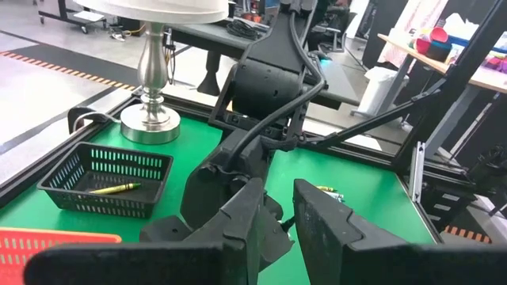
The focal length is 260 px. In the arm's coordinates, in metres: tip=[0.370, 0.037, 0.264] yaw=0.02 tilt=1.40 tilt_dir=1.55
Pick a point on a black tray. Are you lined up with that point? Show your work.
Black tray: pixel (104, 178)
Going straight down, the gripper lands: below the picture
Offset right in the picture ~ -0.218 m
Offset up in the picture ~ 0.265 m
Picture right, in the arm's axes = (cos(yaw), sin(yaw)) = (cos(0.02), sin(0.02)) = (1.000, 0.020)
Picture up, in the arm's axes = (-sin(yaw), cos(yaw)) = (-0.020, 1.000)
Move = offset right * picture right + offset up * picture up = -0.218 * (1.000, 0.020) + 0.265 * (-0.020, 1.000) = (-0.223, 0.261) m
Goal = tip + move = (0.370, 0.037) + (-0.223, 0.261) = (0.147, 0.298) m
Length of the move = sqrt((-0.223)**2 + 0.261**2) = 0.343 m
Lined up (within 0.02 m)? 0.343 >= 0.02, so no
